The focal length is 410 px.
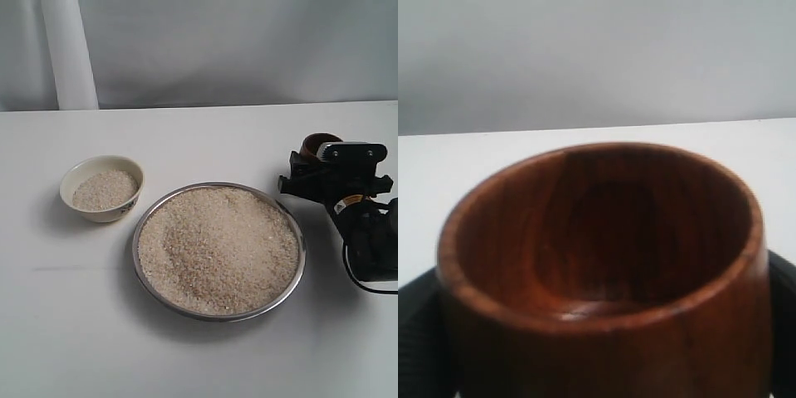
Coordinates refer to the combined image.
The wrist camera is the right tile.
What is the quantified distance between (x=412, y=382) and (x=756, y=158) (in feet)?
0.840

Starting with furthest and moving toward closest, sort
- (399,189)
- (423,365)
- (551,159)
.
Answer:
(399,189) > (551,159) > (423,365)

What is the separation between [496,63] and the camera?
1.246 feet

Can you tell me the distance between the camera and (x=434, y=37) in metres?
0.372

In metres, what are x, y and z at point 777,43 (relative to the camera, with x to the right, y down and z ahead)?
(0.155, -0.133, 0.342)

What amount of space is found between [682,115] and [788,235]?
8.09 inches

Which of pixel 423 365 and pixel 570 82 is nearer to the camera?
pixel 423 365

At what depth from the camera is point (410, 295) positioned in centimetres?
8.6

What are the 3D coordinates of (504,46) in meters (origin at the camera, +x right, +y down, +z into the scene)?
(-0.084, -0.139, 0.370)

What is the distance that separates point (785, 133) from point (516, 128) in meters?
0.250

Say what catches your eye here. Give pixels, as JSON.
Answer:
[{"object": "cup", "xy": [603, 250]}]

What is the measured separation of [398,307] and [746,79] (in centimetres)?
35.2

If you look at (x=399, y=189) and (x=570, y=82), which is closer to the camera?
(x=399, y=189)

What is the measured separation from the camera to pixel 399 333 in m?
0.076

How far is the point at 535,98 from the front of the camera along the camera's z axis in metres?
0.394

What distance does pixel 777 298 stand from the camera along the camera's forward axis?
0.088 meters

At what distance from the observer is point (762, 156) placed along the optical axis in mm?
282

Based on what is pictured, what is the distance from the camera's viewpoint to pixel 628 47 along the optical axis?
358 millimetres
